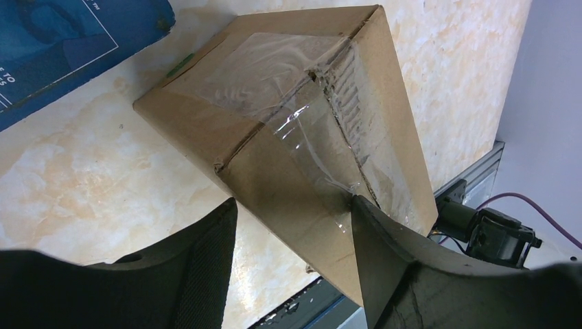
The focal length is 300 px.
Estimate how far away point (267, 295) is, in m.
0.322
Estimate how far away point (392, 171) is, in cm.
16.0
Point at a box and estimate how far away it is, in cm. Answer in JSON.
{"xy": [281, 109], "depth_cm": 10.3}
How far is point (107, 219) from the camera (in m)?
0.190
